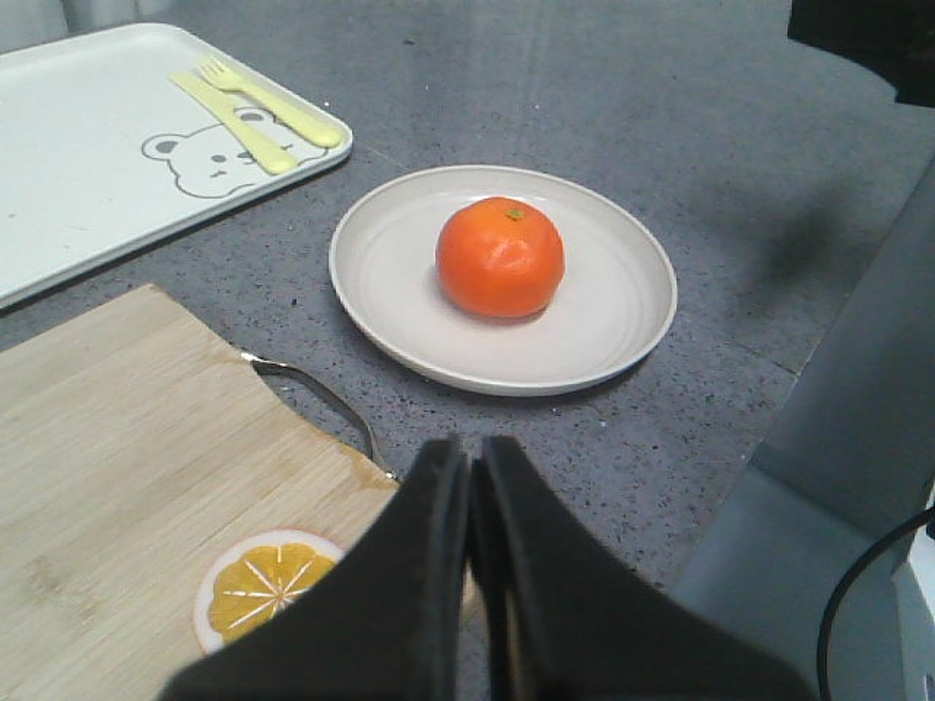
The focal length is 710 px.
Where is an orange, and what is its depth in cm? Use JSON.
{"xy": [498, 251], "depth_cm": 38.3}
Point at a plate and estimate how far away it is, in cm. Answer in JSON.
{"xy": [608, 314], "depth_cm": 42.2}
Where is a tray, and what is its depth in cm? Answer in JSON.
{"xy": [111, 154], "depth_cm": 49.3}
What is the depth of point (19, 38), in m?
0.60
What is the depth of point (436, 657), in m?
0.07
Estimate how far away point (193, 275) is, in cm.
41.6
